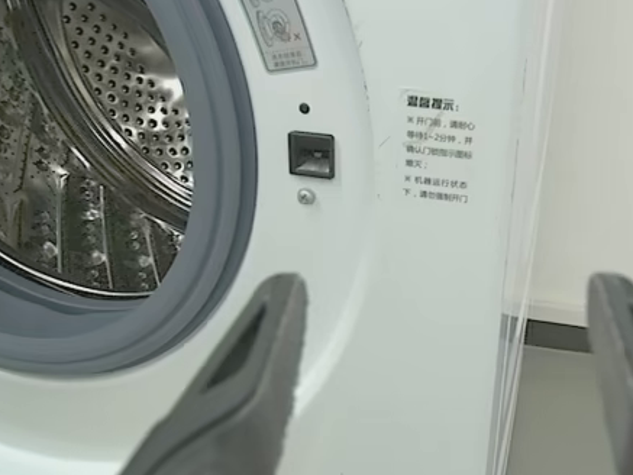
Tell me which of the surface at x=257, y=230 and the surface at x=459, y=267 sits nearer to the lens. surface at x=459, y=267
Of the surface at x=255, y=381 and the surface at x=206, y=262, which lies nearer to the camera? surface at x=255, y=381
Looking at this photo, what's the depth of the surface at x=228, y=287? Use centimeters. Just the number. 41.2
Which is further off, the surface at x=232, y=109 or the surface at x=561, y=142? surface at x=561, y=142
